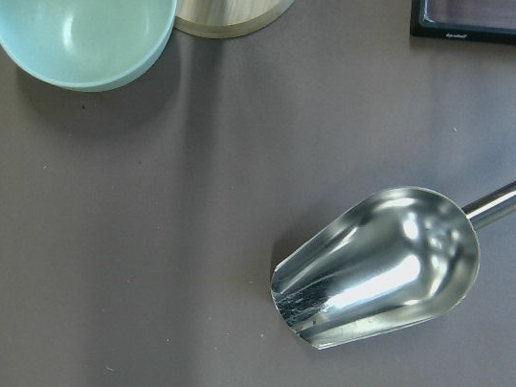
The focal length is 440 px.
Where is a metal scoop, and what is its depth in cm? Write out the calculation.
Position in the image: (376, 266)
Endpoints: (385, 189), (422, 322)
Size in the image = √((422 − 385)² + (322 − 189)²) = 138 px
Physical size ≈ 9.9 cm
Distance = focal length × physical size / size in the image = 440 × 9.9 / 138 = 31.6 cm
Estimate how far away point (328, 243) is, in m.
0.328
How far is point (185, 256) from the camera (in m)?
0.356
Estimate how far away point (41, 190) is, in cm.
36.2
